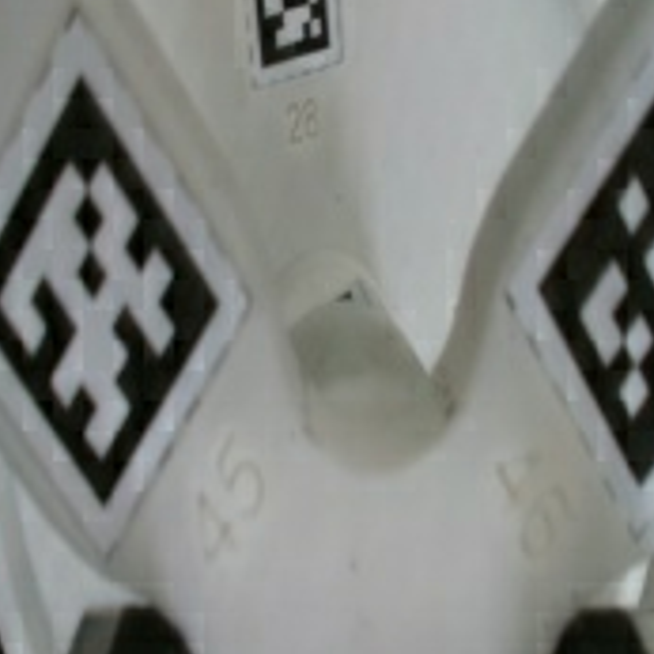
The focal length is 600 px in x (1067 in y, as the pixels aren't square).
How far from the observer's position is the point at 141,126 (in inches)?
2.41

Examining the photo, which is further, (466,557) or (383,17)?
(383,17)

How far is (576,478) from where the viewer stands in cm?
7.0

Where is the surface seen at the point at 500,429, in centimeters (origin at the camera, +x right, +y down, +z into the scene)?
(2.0, 0.7, 6.9)

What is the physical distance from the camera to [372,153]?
18.1cm

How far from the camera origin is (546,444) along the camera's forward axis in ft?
0.227

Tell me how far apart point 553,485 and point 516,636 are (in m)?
0.013

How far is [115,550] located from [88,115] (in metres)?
0.029

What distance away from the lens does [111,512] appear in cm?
6.9

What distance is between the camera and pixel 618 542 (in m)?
0.072

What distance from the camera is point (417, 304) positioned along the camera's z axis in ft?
0.611

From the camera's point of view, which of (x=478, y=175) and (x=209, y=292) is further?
(x=478, y=175)

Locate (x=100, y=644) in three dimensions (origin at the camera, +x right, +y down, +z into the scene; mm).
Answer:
(-29, 23, 76)

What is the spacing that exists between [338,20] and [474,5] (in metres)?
0.041

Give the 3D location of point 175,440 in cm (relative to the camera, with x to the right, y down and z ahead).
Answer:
(-1.7, 0.7, 6.8)

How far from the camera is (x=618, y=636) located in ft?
0.247

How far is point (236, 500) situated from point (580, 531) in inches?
1.62

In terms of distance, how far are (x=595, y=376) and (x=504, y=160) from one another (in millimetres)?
123

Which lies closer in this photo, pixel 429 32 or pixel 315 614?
pixel 315 614

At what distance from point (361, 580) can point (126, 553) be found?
0.028 m

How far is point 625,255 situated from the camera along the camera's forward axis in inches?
2.54
